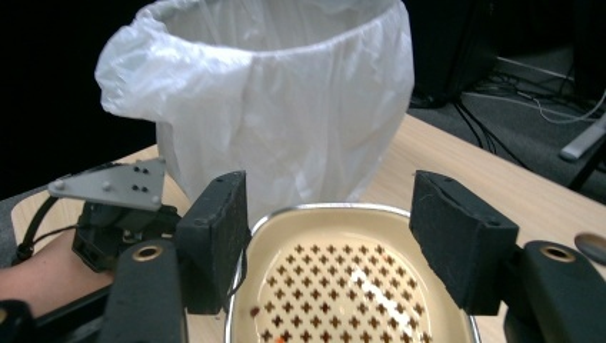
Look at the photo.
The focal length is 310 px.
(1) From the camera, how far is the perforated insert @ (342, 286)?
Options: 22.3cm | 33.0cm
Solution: 22.3cm
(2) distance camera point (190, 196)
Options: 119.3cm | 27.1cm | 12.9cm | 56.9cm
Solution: 27.1cm
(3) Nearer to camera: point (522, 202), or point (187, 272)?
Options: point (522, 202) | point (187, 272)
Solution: point (187, 272)
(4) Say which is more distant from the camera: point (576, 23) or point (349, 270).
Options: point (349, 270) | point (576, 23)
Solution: point (576, 23)
